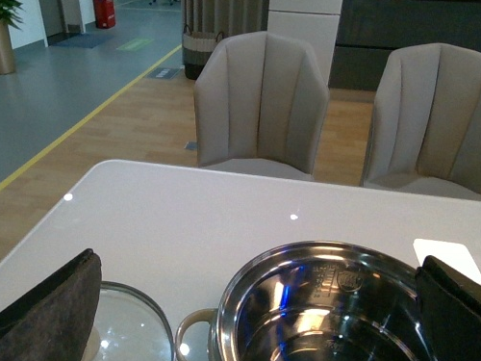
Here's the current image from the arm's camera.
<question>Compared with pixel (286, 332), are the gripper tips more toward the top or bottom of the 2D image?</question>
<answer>Top.</answer>
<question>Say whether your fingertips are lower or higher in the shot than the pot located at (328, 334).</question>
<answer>Higher.</answer>
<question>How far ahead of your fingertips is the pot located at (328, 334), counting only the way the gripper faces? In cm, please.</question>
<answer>Approx. 21.1 cm.</answer>
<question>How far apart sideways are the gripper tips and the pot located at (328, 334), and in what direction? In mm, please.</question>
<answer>112 mm to the right.</answer>
